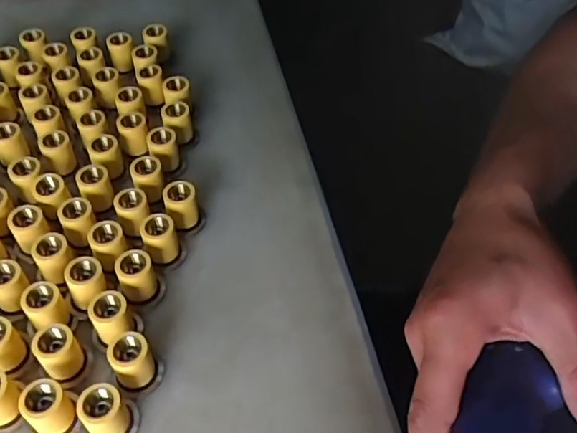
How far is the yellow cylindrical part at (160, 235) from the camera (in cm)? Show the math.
Edges: (160, 213), (161, 265)
True size ≈ 3.5 cm
Apparent size = √((161 − 160)² + (265 − 213)²) = 52 px
Focal length ≈ 560 px
Distance from the camera = focal length × true size / apparent size = 560 × 3.5 / 52 = 37.7 cm
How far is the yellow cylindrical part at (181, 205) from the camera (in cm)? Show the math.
Edges: (176, 180), (186, 230)
True size ≈ 3.6 cm
Apparent size = √((186 − 176)² + (230 − 180)²) = 51 px
Distance from the camera = focal length × true size / apparent size = 560 × 3.6 / 51 = 39.5 cm
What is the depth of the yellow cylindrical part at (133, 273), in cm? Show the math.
Edges: (126, 250), (145, 302)
True size ≈ 3.5 cm
Apparent size = √((145 − 126)² + (302 − 250)²) = 55 px
Distance from the camera = focal length × true size / apparent size = 560 × 3.5 / 55 = 35.6 cm
